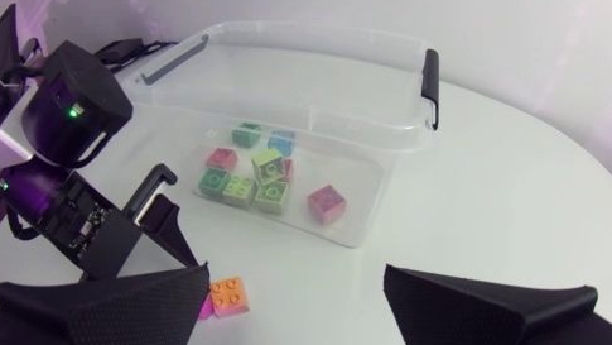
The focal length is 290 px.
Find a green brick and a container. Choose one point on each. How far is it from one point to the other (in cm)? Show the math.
Green brick: at (270, 201), depth ≈ 32.2 cm
Container: at (350, 80), depth ≈ 31.3 cm
Offset in the image plane ≈ 16.9 cm
Depth offset = 32.2 - 31.3 = 0.9 cm
Straight-line distance = sqrt(offset in the image plane^2 + depth offset^2) = sqrt(16.9^2 + 0.9^2) = 16.9 cm
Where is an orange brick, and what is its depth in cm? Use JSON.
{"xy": [229, 295], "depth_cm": 25.8}
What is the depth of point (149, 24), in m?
0.82
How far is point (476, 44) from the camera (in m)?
0.46
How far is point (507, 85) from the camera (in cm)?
48.0
